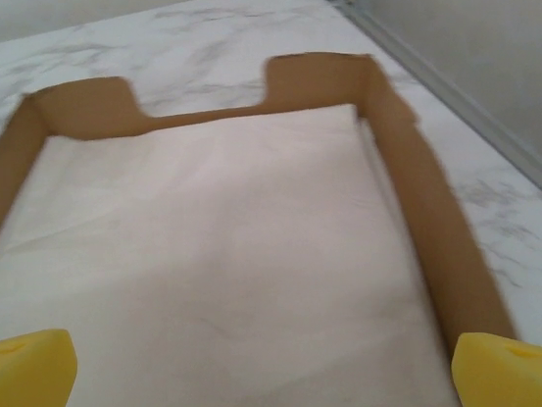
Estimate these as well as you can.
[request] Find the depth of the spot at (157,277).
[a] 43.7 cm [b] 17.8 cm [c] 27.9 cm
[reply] b
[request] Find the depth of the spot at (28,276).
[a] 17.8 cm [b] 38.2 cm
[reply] a
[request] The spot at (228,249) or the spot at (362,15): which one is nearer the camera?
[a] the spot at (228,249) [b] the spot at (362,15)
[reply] a
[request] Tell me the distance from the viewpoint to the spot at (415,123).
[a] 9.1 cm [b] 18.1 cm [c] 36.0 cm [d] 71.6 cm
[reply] b
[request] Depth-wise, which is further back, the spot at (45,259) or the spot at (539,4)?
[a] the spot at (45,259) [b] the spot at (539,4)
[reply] b
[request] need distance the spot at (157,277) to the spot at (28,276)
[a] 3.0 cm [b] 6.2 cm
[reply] b
